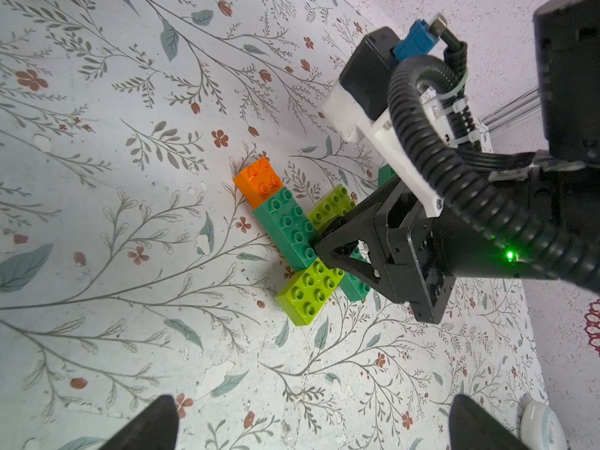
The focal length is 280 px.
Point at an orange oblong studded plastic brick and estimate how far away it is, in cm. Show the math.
Pixel: (256, 180)
Edges: (243, 193), (274, 171)
Size in the image = √((274 − 243)² + (193 − 171)²) = 38 px
Physical size ≈ 3.4 cm
Distance from the camera = focal length × physical size ÷ size in the image = 280 × 3.4 ÷ 38 = 25.1 cm
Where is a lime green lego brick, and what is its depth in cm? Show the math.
Pixel: (301, 299)
Edges: (288, 316), (327, 267)
Size in the image = √((327 − 288)² + (316 − 267)²) = 63 px
Physical size ≈ 5.0 cm
Distance from the camera = focal length × physical size ÷ size in the image = 280 × 5.0 ÷ 63 = 22.2 cm
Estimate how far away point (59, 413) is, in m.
0.162
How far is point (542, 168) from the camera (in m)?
0.133
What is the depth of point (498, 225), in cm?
7.6
